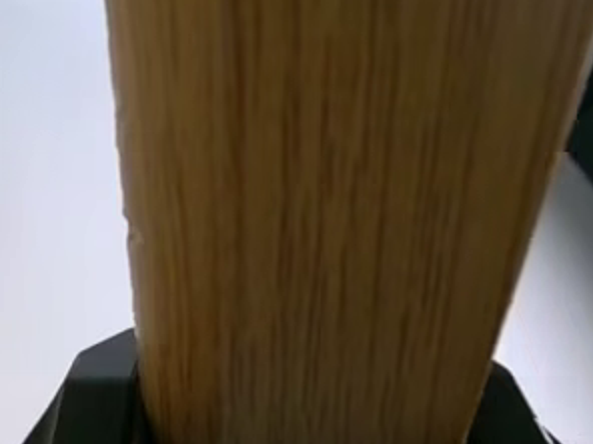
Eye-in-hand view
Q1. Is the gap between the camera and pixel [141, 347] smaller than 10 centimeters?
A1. Yes

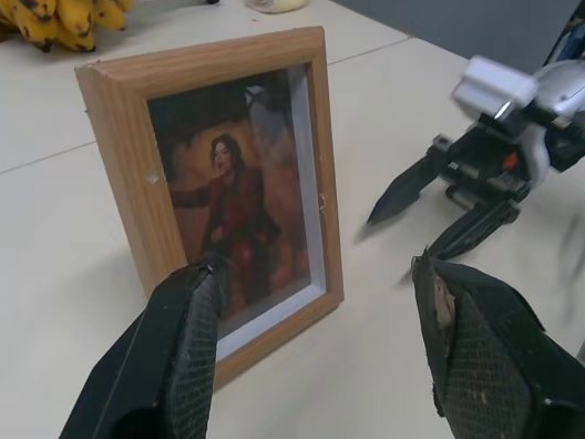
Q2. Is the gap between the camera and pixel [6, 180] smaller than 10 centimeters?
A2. No

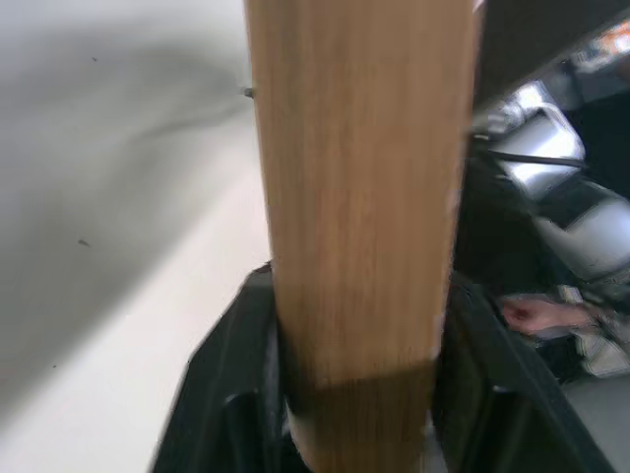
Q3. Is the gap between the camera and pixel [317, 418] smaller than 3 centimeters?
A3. No

